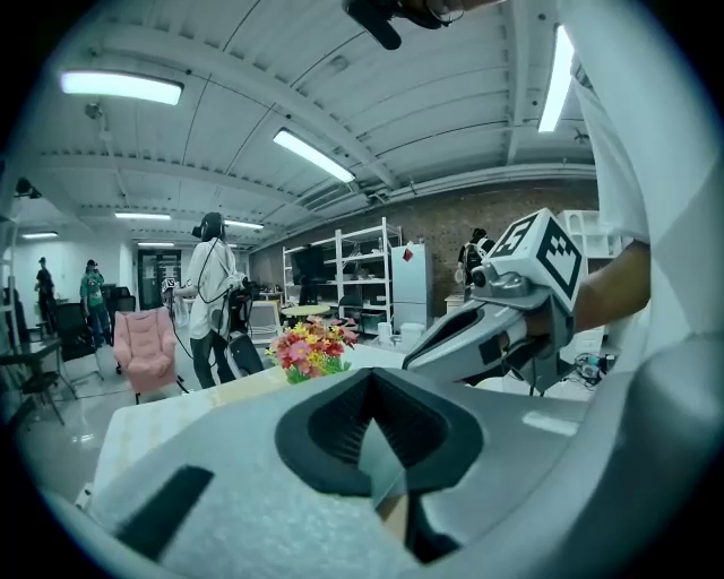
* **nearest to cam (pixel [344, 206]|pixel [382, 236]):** pixel [382, 236]
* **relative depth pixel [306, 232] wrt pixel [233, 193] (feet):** 5.9
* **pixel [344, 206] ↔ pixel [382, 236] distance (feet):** 3.9
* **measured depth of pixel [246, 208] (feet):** 11.0
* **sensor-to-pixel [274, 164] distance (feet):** 7.0
